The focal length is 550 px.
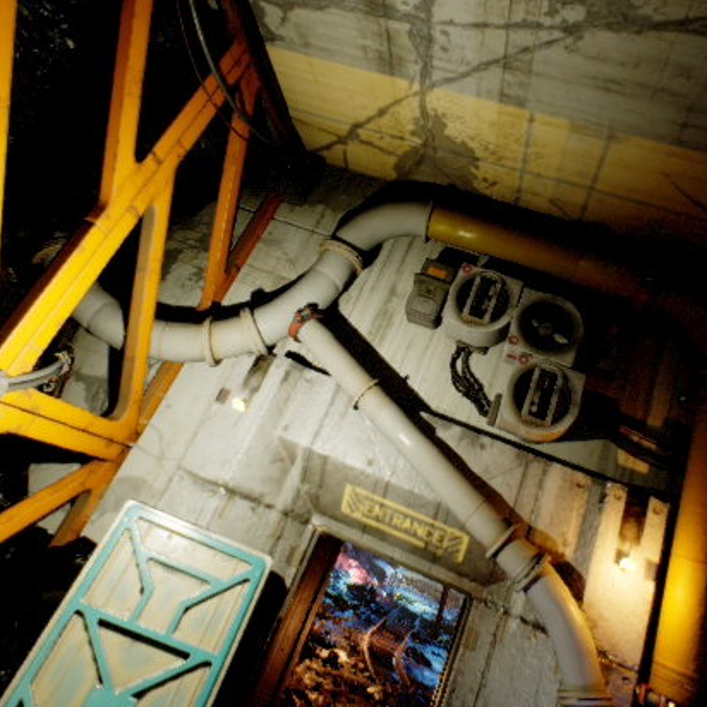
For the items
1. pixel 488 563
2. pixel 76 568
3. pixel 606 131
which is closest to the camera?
pixel 606 131

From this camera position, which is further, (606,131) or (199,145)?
(199,145)

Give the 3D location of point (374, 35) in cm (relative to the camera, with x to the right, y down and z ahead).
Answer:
(23, -343, 552)

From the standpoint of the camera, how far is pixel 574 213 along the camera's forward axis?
678 cm

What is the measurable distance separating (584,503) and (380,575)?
26359 mm

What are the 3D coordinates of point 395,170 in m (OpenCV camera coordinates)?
(0.63, -2.67, 7.68)

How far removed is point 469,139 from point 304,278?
2694 mm

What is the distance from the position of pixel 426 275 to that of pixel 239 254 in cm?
269

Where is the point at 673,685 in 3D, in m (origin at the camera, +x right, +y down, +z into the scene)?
(2.87, 2.92, 5.00)

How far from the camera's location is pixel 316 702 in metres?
9.08

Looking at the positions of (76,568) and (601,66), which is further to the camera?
(76,568)

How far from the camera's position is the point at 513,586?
611cm

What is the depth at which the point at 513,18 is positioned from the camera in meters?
4.57

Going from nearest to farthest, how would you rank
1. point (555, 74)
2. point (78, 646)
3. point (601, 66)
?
point (601, 66) → point (555, 74) → point (78, 646)

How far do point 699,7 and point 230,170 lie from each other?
5343mm

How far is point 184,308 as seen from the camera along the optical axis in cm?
790

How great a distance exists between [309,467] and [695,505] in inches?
164

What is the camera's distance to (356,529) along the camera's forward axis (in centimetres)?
679

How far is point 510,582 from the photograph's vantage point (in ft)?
20.2

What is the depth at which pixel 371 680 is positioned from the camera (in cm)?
1156

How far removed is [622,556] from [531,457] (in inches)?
50.6

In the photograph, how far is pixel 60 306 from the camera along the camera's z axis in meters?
5.41

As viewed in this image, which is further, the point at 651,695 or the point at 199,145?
the point at 199,145
